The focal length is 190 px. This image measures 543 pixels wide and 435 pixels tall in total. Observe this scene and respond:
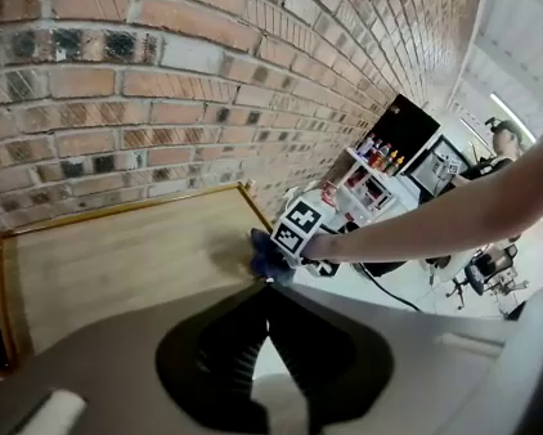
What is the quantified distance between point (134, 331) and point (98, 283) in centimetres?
11.1

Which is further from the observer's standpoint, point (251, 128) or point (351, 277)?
point (351, 277)

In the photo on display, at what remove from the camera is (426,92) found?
1398 millimetres

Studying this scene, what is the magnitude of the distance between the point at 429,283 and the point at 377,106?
2630 mm

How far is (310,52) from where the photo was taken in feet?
1.30

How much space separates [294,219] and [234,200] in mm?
272

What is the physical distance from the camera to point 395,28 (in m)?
0.46

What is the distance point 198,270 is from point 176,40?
0.45 m

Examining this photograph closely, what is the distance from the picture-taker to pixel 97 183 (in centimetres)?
34.3

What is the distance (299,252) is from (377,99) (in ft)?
3.42

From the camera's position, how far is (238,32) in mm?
264

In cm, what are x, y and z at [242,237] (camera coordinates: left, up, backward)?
(7.6, -5.3, -51.1)

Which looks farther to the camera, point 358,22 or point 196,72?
point 358,22

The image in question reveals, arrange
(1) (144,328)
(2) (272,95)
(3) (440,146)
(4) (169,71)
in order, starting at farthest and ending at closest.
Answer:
(3) (440,146), (2) (272,95), (1) (144,328), (4) (169,71)

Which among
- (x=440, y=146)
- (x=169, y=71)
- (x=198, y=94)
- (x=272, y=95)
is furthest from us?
(x=440, y=146)

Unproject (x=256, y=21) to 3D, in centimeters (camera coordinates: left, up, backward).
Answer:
(2.5, 37.1, -25.9)

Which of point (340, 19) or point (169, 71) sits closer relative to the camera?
point (169, 71)

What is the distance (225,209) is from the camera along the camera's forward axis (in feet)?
1.76

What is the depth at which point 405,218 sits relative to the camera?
261 millimetres

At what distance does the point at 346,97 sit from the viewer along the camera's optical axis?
2.253 ft

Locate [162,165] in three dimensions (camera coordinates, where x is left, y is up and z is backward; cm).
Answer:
(27.3, 12.6, -43.4)

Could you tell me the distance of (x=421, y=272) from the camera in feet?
7.74

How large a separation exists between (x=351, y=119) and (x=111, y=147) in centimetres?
102.2
